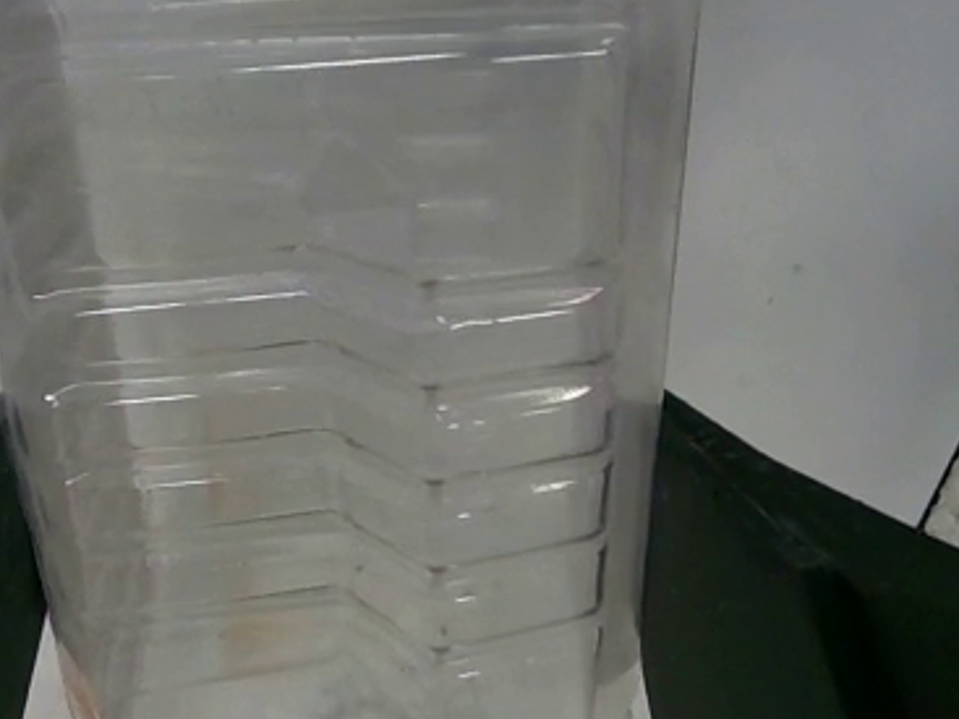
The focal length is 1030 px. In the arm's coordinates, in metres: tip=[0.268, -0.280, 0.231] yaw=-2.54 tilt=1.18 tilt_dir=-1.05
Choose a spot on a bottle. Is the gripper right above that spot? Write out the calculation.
Bottle: pixel (270, 288)
Where the gripper would land: (243, 502)
Error right in the picture ≈ -0.009 m (as if seen from straight overhead; perspective puts the point's pixel right of the landing spot)
Error up in the picture ≈ 0.022 m
Picture right, in the arm's axes = (cos(yaw), sin(yaw)) = (cos(-2.54), sin(-2.54)) = (-0.824, -0.566)
Picture up, in the arm's axes = (-sin(yaw), cos(yaw)) = (0.566, -0.824)
Move = error right × picture right + error up × picture up = -0.009 × (-0.824, -0.566) + 0.022 × (0.566, -0.824) = (0.020, -0.013) m
Goal = tip + move = (0.268, -0.280) + (0.020, -0.013) = (0.288, -0.293) m
Length of the move = √(0.020² + (-0.013)²) = 0.024 m
Lined up (within 0.02 m)? 0.024 ≥ 0.02, so no
